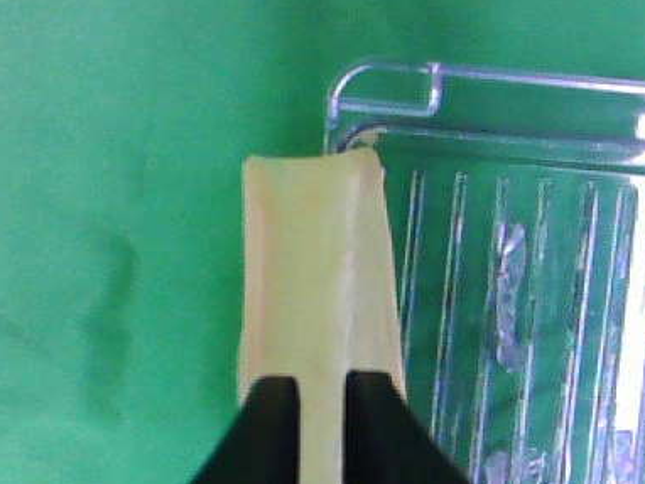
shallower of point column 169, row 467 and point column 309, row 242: Point column 309, row 242.
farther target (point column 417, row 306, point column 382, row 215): Point column 417, row 306.
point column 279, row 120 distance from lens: 207mm.
